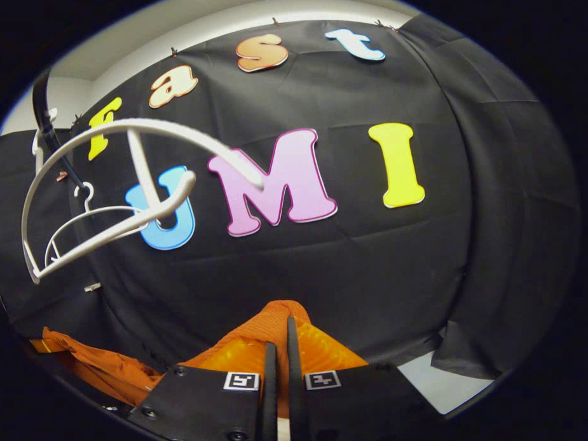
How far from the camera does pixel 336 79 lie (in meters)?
0.498

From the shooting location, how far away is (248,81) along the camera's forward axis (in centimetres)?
50.9

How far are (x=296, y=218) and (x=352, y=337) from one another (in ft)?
1.797

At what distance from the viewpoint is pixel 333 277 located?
57.6 centimetres

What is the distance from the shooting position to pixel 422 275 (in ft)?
1.902

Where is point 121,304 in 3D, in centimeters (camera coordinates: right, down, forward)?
(-82.6, 45.9, 62.8)

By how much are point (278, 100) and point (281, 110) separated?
0.047 m

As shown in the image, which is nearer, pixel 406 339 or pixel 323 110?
pixel 323 110

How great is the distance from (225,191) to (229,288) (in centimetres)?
35.1

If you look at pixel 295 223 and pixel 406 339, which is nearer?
pixel 295 223

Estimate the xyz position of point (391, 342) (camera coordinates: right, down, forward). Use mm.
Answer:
(434, 584, 640)

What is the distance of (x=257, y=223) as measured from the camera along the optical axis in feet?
1.852

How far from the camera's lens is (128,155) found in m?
0.543

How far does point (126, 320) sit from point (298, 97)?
131.8 cm

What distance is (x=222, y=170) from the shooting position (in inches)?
21.76

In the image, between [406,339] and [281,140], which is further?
[406,339]

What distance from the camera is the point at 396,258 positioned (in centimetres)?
56.8

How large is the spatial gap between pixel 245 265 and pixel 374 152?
0.537 meters

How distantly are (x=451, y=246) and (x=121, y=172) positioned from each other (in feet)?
4.193

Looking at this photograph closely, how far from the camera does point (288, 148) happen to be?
528mm

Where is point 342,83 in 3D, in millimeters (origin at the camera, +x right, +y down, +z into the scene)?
(167, -503, 499)
